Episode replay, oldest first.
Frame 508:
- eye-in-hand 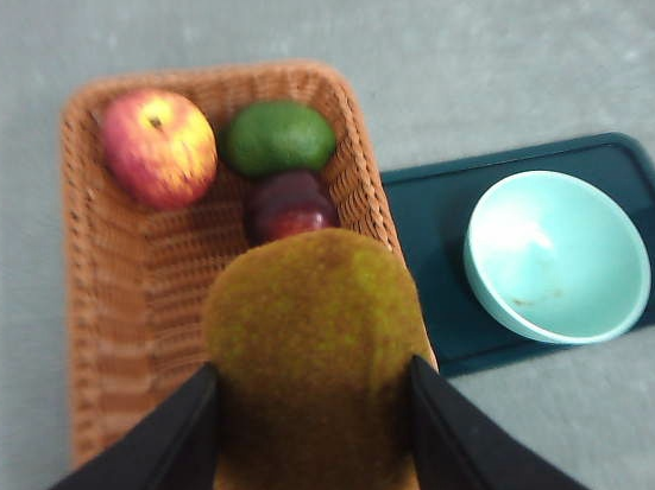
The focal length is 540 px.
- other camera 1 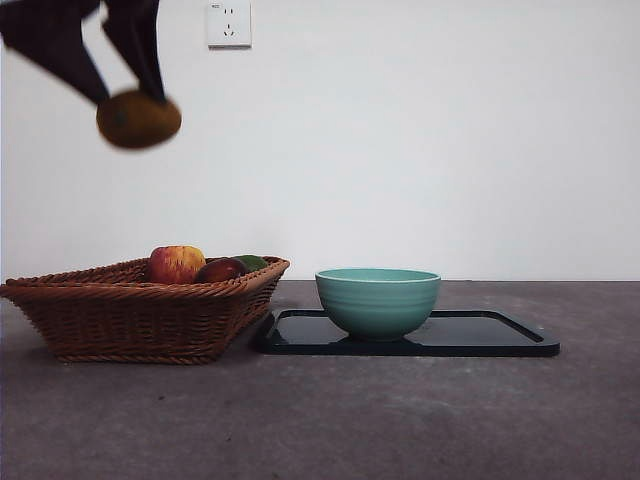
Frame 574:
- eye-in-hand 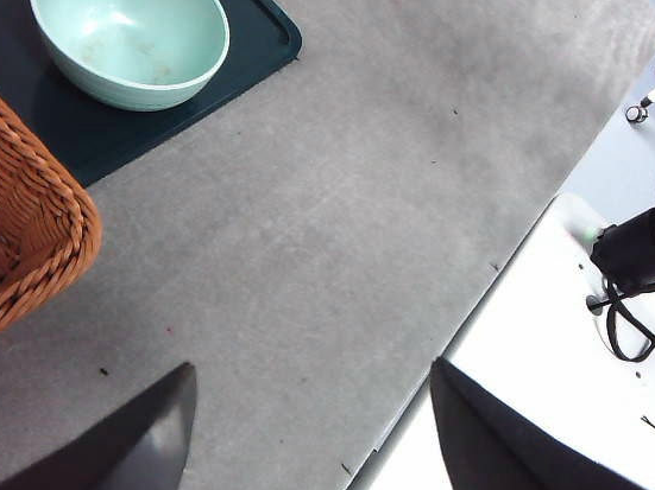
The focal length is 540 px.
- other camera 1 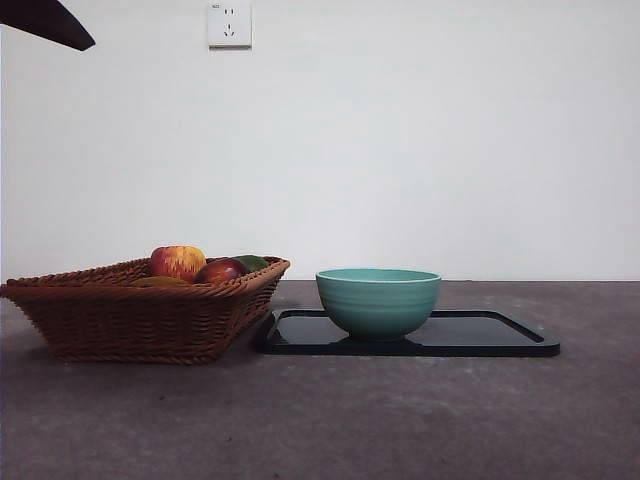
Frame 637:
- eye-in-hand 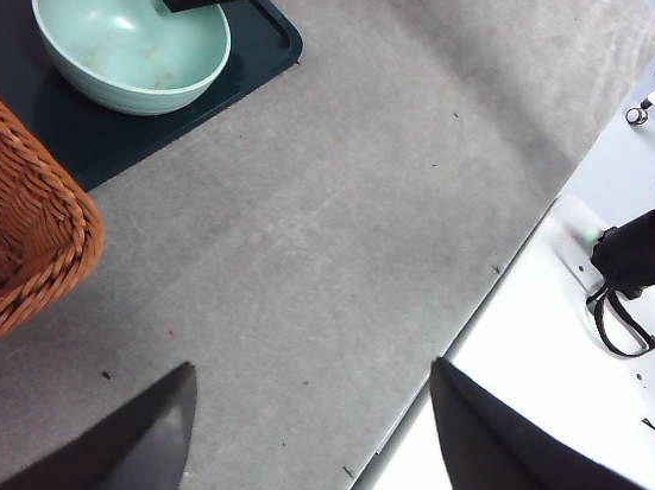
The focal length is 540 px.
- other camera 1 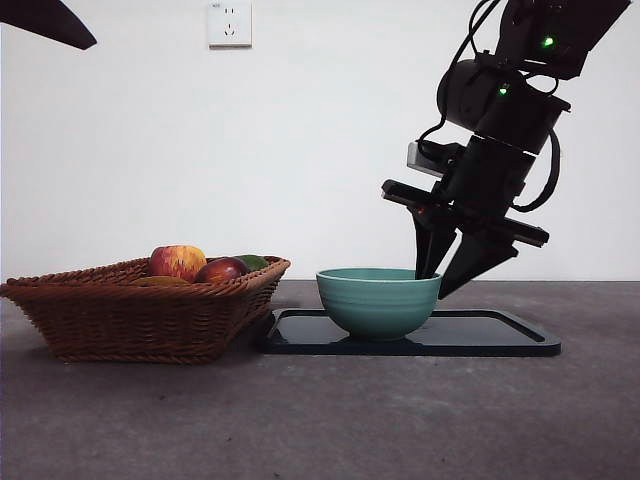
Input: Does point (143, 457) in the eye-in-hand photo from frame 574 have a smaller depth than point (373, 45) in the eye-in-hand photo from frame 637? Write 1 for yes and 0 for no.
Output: 1
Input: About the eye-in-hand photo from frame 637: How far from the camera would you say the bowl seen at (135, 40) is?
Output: Approx. 0.398 m.
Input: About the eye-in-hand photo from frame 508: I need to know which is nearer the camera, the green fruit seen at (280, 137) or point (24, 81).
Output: The green fruit seen at (280, 137).
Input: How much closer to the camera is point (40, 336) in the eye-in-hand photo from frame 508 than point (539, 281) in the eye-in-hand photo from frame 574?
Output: 0.130 m.
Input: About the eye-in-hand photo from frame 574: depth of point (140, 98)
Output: Approx. 0.333 m.
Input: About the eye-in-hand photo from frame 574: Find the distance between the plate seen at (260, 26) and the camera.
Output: Approx. 0.462 m.
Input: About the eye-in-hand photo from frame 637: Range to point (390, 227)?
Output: Approx. 0.439 m.
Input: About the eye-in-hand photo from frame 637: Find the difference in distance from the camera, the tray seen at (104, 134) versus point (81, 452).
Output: Approx. 0.280 m.
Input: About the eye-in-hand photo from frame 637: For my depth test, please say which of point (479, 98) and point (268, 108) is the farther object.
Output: Point (479, 98).
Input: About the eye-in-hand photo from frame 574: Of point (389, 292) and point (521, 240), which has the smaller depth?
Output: Point (389, 292).
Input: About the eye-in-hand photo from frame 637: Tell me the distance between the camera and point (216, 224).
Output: Approx. 0.373 m.
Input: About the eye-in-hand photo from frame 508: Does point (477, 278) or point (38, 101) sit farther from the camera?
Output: Point (38, 101).
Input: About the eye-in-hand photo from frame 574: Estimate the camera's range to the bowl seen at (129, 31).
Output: Approx. 0.395 m.
